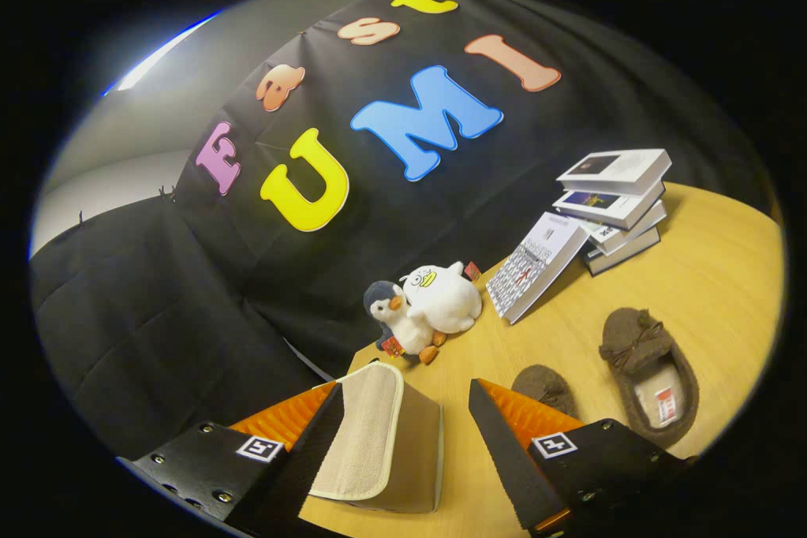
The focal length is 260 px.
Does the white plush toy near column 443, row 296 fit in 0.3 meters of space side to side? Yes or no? Yes.
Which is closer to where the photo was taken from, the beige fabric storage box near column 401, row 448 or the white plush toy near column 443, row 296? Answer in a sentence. Comparing the beige fabric storage box near column 401, row 448 with the white plush toy near column 443, row 296, the nearer to the camera is the beige fabric storage box.
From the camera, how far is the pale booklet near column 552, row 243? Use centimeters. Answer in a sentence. The distance from the camera to the pale booklet near column 552, row 243 is 45.4 centimeters.
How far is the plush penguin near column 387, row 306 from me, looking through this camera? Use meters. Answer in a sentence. The plush penguin near column 387, row 306 lies at roughly 0.578 meters from the camera.
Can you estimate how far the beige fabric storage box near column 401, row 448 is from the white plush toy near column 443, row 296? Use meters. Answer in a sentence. Going straight from the white plush toy near column 443, row 296 to the beige fabric storage box near column 401, row 448 covers 0.376 meters.
